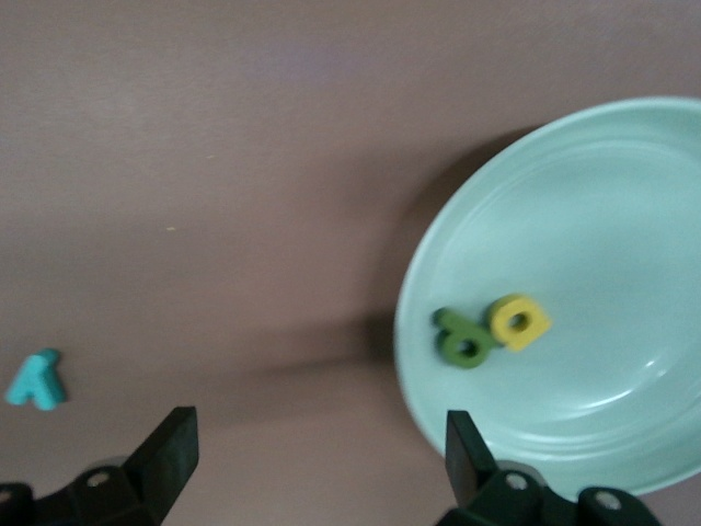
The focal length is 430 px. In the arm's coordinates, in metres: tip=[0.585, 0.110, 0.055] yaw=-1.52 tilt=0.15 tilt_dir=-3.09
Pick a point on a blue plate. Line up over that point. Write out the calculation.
Blue plate: pixel (581, 219)
Spot straight below the gripper: (331, 348)
Gap right in the image ≈ 0.120 m
Gap up in the image ≈ 0.067 m
Image right, in the arm's axes = (cos(yaw), sin(yaw)) = (cos(-1.52), sin(-1.52)) = (0.051, -0.999)
Image up, in the arm's axes = (-sin(yaw), cos(yaw)) = (0.999, 0.051)
Move = gap right × image right + gap up × image up = 0.120 × (0.051, -0.999) + 0.067 × (0.999, 0.051) = (0.073, -0.116) m
Target = tip + move = (0.585, 0.110) + (0.073, -0.116) = (0.658, -0.006) m
Distance to move = √(0.073² + (-0.116)²) = 0.137 m
Lined up before moving (within 0.02 m)? 0.137 ≥ 0.02, so no
